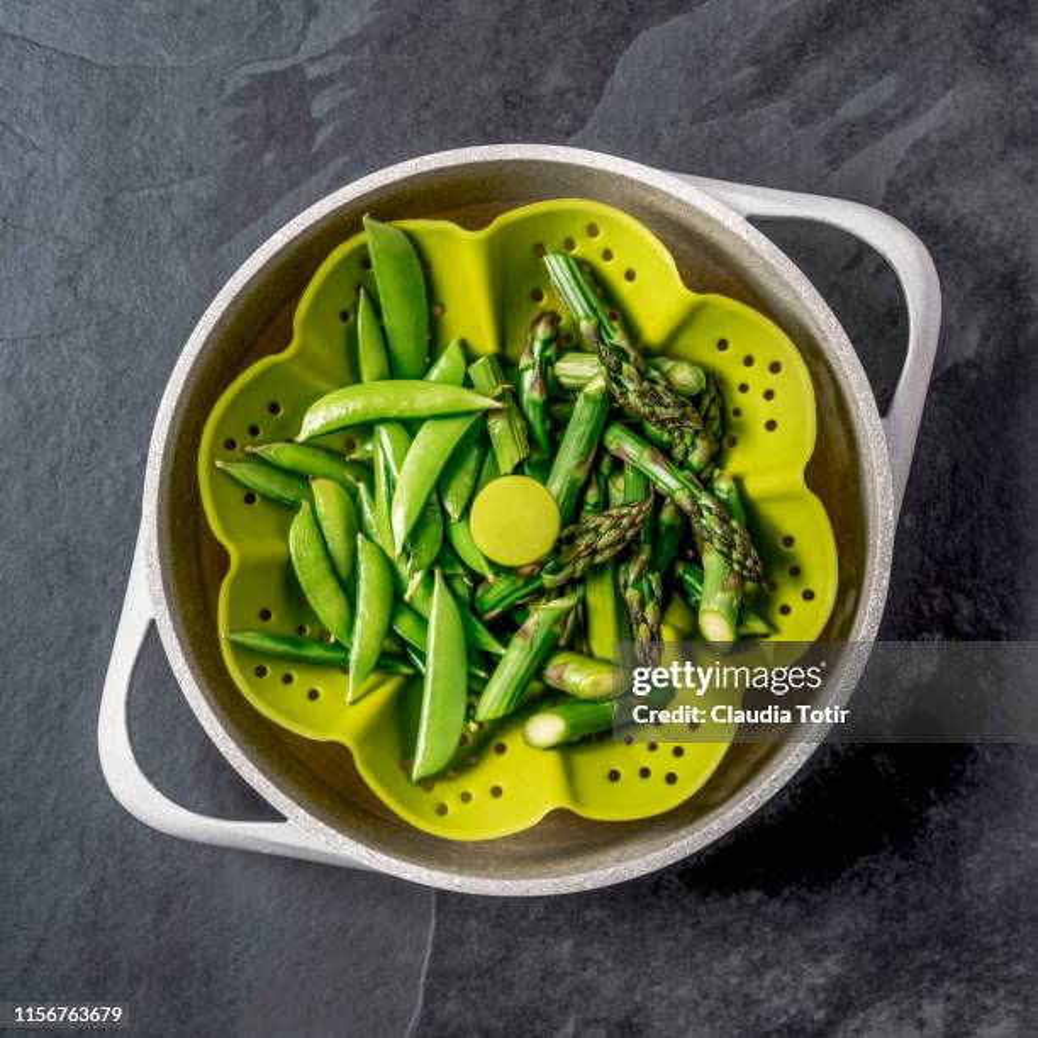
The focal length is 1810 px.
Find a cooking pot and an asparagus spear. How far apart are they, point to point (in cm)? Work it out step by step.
Cooking pot: at (262, 328), depth ≈ 66.8 cm
Asparagus spear: at (631, 370), depth ≈ 64.6 cm
Gap in the image plane ≈ 13.6 cm
Depth gap = 66.8 - 64.6 = 2.2 cm
Total distance = √(gap in the image plane² + depth gap²) = √(13.6² + 2.2²) = 13.8 cm
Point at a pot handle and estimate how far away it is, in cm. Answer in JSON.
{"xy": [901, 265], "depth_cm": 65.2}
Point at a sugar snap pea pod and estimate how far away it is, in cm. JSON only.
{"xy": [441, 686], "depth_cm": 63.8}
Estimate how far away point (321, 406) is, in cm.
64.4
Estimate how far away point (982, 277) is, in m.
0.734
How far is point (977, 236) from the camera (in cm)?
73.4
